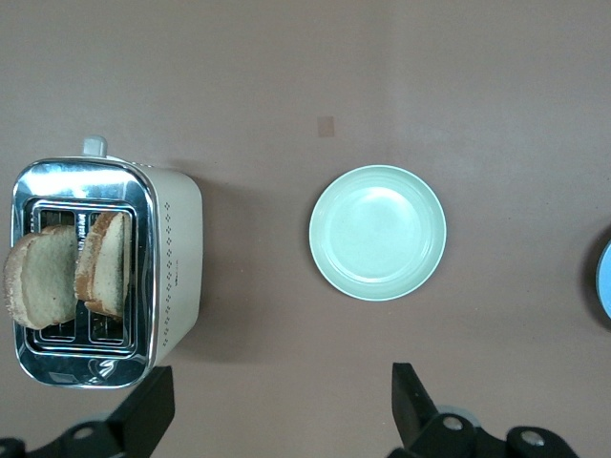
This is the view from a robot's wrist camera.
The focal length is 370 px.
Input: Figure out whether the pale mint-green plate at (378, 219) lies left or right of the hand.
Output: Right
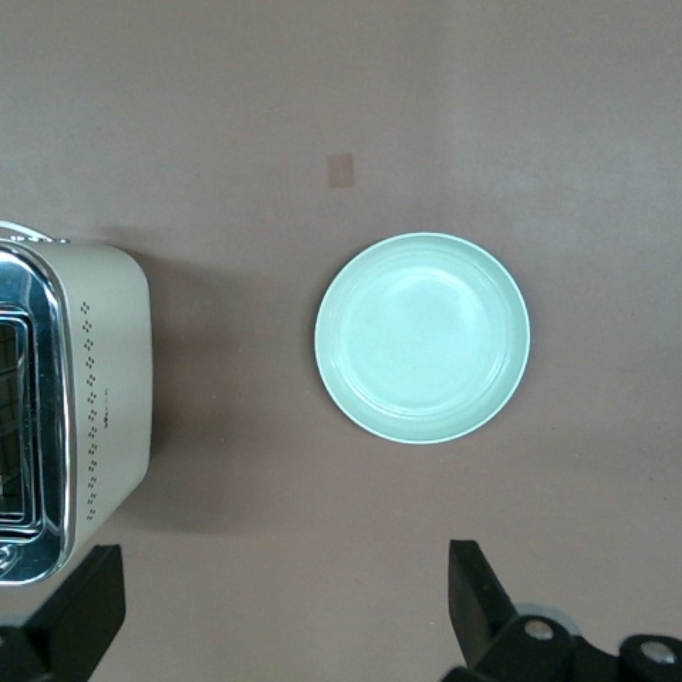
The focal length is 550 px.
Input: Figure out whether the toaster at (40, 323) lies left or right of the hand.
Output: Left
